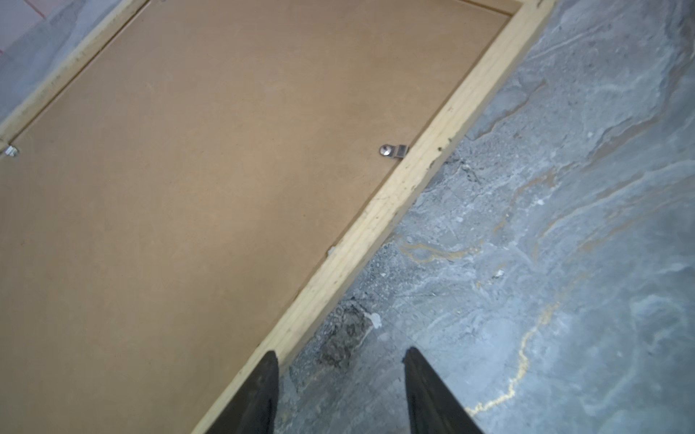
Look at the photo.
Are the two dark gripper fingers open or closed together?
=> Open, with a gap between them
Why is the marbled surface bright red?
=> It isn't red; it's mostly bluish grey
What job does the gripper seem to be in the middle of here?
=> Unclear, perhaps handling a framed panel
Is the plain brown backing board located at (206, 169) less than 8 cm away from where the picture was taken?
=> Nope.
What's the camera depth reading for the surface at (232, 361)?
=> The depth of the surface at (232, 361) is 13.7 cm.
